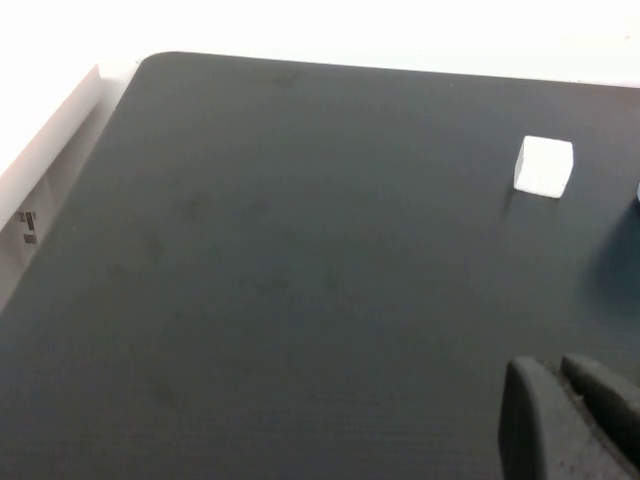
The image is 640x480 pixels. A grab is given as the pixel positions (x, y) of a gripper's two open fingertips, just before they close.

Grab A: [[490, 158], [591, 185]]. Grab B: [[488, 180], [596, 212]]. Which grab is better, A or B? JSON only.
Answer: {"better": "A", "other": "misses"}

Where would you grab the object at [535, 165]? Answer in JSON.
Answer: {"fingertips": [[501, 164], [579, 179]]}

